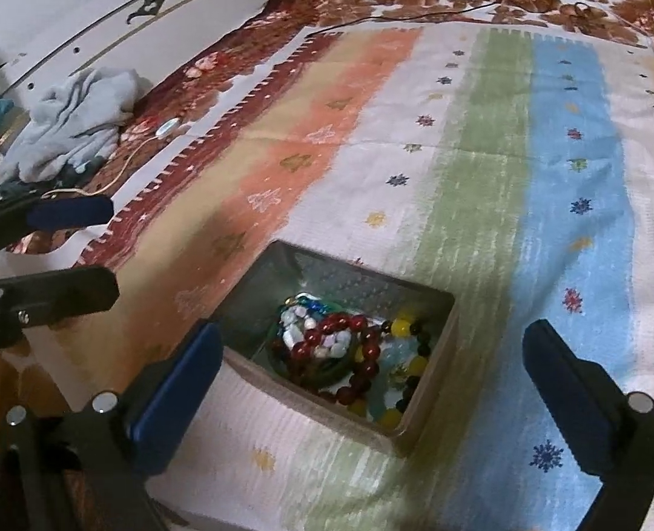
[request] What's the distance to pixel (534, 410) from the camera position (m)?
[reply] About 0.205 metres from the camera.
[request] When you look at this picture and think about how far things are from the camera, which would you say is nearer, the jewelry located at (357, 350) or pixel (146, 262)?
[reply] the jewelry located at (357, 350)
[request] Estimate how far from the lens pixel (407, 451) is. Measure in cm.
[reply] Estimated at 21.0 centimetres.
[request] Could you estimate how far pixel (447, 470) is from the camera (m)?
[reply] The depth is 0.201 metres.
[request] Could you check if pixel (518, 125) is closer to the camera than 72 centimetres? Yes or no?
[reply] yes
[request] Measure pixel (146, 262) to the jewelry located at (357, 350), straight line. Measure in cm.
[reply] Around 26.5 centimetres, point to point.
